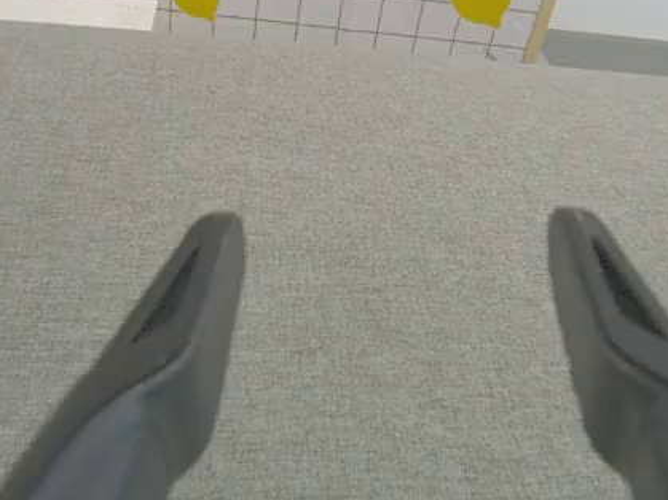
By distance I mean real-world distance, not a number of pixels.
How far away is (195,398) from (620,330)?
4.6cm

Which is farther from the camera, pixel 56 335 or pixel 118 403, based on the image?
pixel 56 335

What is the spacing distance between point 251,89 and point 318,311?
145 millimetres

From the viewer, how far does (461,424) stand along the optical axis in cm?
22.8

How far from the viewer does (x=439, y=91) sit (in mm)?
385

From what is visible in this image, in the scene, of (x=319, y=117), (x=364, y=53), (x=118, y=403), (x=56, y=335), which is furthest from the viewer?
(x=364, y=53)

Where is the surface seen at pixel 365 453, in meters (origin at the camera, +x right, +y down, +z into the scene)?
(0.009, 0.055, 0.218)

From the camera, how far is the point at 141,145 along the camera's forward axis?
306 millimetres

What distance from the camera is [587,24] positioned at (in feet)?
3.699

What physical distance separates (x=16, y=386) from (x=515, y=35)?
2.767ft

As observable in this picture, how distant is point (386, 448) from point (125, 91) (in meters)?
0.204

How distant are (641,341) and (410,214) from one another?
0.215 metres

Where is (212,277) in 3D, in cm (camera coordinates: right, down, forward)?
(-1.4, 0.3, 9.1)

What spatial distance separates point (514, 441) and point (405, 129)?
0.163 m

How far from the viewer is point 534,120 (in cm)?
37.4

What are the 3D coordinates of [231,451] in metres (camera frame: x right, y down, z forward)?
(-0.027, 0.053, 0.213)

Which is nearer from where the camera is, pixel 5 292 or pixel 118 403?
pixel 118 403

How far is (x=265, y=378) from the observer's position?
0.758ft

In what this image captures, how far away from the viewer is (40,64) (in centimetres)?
35.2

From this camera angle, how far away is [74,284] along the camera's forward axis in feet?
0.808

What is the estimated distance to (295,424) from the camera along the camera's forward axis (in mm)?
221

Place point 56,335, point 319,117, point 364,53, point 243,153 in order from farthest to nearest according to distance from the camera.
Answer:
point 364,53, point 319,117, point 243,153, point 56,335

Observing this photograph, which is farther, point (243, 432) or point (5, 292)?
point (5, 292)
